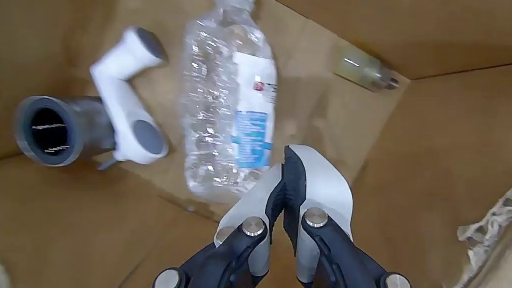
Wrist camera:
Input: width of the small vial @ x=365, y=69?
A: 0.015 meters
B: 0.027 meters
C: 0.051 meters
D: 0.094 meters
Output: B
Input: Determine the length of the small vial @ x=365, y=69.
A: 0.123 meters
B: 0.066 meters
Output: B
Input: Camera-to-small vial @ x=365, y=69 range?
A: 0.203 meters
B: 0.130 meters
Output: A
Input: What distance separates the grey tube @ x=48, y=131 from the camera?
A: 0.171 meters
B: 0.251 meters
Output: A
